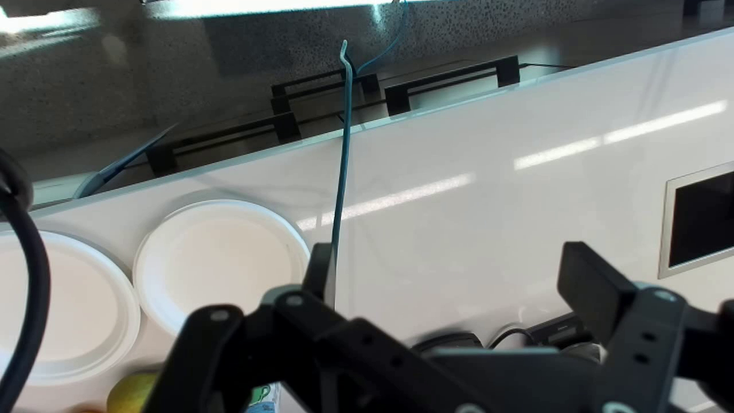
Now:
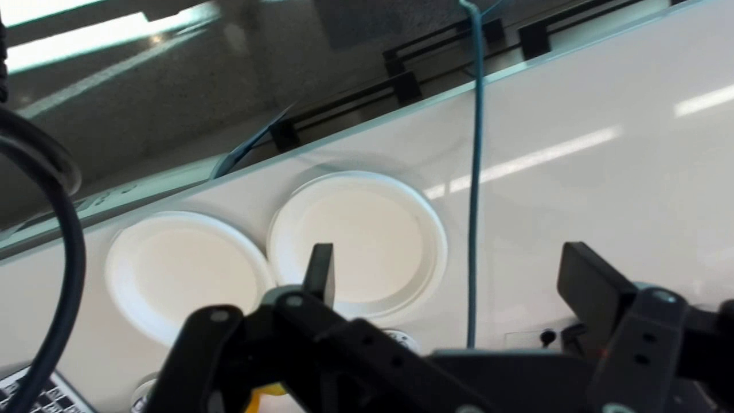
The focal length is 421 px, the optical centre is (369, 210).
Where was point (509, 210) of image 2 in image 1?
[372, 242]
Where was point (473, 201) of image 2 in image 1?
[336, 234]
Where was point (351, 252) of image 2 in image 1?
[221, 278]
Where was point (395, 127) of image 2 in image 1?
[273, 162]
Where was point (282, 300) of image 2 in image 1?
on the gripper
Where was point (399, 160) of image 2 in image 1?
[275, 192]
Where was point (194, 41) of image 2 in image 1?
[63, 45]
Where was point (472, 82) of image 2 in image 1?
[341, 130]
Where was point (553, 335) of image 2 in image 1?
hidden
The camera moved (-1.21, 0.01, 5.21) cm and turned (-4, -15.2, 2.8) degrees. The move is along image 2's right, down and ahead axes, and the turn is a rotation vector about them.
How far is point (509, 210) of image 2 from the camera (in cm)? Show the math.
In image 1: (372, 242)
Lens distortion: small
Without the rotation = (372, 242) rotated by (4, 15.2, -2.8) degrees = (487, 210)
Disparity in x = 487 - 509 = -22 px
Pixels from centre = 487 - 369 = 118 px
Depth = (focal length * move right - pixels from centre * move ahead) / disparity = (421 * (-1.21) - 118 * 5.21) / (-22) = (-509.41 - 614.78) / (-22) = -1124.19 / (-22) = 51.1 cm
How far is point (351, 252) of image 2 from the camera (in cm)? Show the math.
In image 1: (221, 278)
Lens distortion: small
Without the rotation = (221, 278) rotated by (4, 15.2, -2.8) degrees = (342, 249)
Disparity in x = 342 - 351 = -9 px, too small to triangulate
Estimated depth ≈ 54.3 cm
